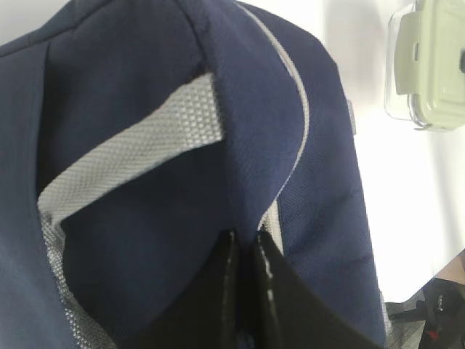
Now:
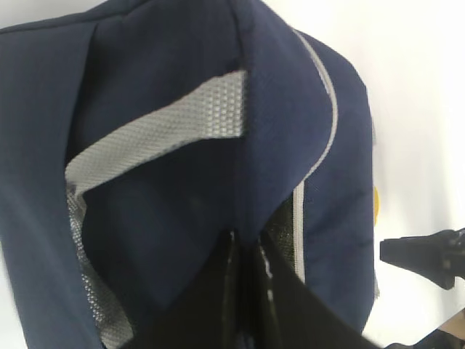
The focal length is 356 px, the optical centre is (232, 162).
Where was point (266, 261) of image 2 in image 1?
on the gripper
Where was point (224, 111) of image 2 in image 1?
moved
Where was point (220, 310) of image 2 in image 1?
on the gripper
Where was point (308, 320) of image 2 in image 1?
on the gripper
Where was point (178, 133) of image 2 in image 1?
moved
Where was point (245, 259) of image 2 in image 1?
on the gripper
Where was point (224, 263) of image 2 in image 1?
on the gripper
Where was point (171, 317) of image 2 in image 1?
on the gripper
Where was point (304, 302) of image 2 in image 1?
on the gripper
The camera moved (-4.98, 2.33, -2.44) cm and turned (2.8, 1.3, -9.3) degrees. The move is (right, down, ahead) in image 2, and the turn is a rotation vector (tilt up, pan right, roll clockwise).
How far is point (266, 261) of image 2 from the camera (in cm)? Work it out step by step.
Match in image 1: it moves with the camera, so can't triangulate
Estimated depth ~ 9.4 cm
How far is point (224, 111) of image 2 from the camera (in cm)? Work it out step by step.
Match in image 1: it moved, so can't triangulate
Estimated depth ~ 9.5 cm
